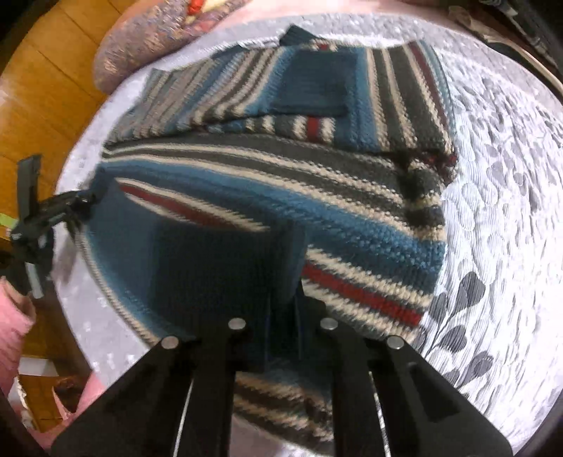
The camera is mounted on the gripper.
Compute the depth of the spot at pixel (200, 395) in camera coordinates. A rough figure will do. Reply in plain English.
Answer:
Roughly 45mm from the viewpoint.
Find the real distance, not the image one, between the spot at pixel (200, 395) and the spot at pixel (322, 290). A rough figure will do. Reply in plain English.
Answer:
Estimated: 99mm.
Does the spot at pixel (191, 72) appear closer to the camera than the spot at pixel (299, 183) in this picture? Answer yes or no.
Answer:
no
